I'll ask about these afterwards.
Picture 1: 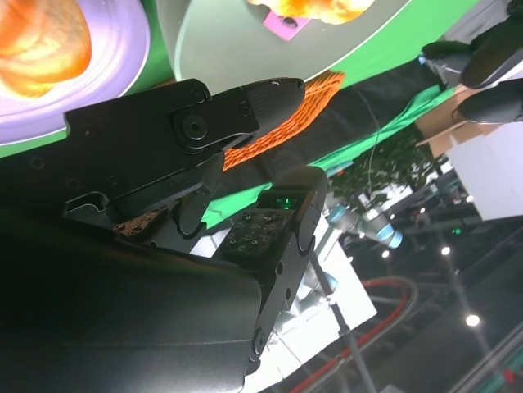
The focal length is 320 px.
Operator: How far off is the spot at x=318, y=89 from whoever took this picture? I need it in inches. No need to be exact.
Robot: 14
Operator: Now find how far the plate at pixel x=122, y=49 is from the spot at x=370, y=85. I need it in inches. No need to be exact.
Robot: 38
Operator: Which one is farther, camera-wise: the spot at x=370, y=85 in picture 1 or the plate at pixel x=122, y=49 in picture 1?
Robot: spot at x=370, y=85 in picture 1
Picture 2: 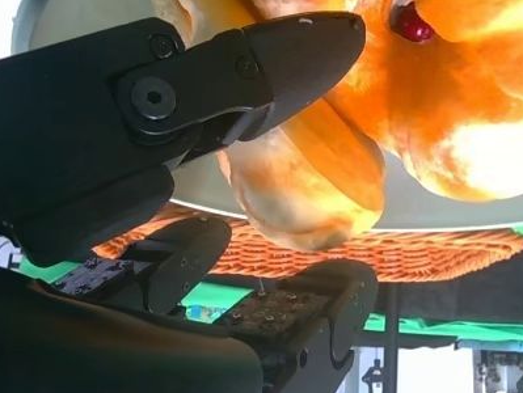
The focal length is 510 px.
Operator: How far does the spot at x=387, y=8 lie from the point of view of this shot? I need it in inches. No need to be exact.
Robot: 5
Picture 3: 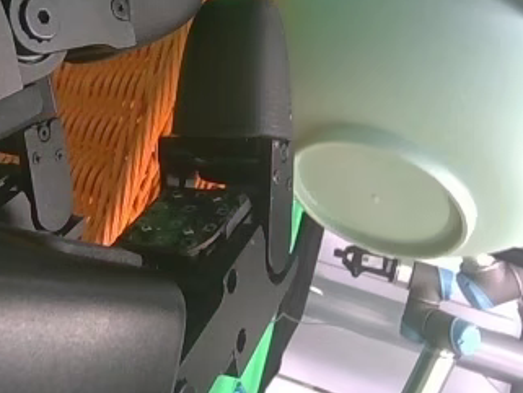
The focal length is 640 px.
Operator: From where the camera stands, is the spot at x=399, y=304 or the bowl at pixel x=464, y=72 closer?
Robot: bowl at pixel x=464, y=72
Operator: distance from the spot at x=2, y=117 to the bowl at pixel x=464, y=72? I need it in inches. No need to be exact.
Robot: 9
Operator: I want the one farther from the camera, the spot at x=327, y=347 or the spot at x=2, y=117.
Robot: spot at x=327, y=347
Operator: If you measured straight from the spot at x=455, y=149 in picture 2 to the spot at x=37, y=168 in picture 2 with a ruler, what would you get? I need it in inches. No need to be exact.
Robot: 4
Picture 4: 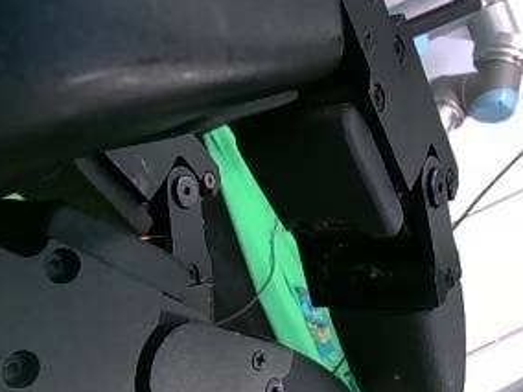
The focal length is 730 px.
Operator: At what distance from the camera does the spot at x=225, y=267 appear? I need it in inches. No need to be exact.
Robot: 37
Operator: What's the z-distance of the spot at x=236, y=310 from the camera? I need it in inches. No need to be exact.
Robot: 37
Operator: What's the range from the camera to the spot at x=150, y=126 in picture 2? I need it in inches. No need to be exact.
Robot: 3
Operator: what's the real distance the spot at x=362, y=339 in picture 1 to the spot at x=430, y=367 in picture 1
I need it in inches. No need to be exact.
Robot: 42
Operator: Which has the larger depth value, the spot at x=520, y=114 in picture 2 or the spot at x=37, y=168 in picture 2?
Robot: spot at x=520, y=114 in picture 2
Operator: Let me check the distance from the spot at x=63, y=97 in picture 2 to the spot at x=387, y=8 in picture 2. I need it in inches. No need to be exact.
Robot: 3
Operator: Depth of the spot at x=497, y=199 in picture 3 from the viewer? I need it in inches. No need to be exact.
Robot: 12
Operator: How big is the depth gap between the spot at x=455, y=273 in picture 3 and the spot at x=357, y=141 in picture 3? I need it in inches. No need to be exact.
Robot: 50
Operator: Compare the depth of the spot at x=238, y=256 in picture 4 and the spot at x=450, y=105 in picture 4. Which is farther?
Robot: spot at x=450, y=105 in picture 4
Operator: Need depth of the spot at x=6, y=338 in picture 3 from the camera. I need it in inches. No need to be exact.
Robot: 3
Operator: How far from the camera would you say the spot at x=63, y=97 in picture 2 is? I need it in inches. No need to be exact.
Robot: 3
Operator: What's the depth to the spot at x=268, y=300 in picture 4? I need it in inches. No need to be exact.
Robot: 38
